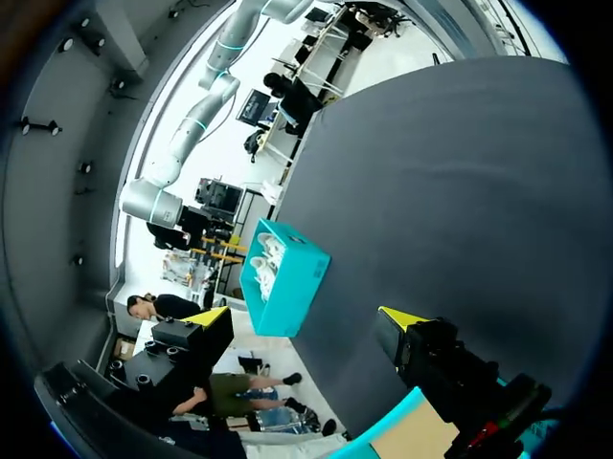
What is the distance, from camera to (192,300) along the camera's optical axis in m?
3.126

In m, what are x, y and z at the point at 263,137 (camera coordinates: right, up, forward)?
(-0.563, 1.336, 2.518)

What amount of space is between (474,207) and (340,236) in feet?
1.202

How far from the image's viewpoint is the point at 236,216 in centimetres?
272.6

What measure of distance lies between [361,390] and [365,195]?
481 mm

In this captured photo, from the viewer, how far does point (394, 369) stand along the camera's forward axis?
0.294m

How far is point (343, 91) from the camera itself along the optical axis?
2.556m

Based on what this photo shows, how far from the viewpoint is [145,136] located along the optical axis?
2.054 meters

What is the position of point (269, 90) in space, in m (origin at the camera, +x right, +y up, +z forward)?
(-0.593, 2.429, 2.746)

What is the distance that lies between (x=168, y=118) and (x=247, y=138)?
1440 millimetres

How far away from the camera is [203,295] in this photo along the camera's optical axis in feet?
9.433

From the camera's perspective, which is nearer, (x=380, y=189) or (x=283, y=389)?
(x=380, y=189)

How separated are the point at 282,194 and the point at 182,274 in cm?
298.4

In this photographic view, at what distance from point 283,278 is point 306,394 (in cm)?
177.4

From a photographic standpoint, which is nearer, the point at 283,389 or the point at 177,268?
the point at 283,389

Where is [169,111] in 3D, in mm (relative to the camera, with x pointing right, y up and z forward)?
(-2170, 1968, 2239)

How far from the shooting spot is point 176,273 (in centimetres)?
301.3

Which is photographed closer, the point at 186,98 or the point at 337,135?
the point at 337,135

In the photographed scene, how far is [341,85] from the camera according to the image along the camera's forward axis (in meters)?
2.685

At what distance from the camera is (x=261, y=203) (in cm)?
329.0

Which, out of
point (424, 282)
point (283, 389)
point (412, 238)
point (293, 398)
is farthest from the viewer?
point (283, 389)

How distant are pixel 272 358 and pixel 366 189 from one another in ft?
8.312

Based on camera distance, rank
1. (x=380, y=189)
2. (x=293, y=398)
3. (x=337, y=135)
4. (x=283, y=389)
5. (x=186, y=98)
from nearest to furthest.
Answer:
(x=380, y=189) → (x=337, y=135) → (x=293, y=398) → (x=283, y=389) → (x=186, y=98)
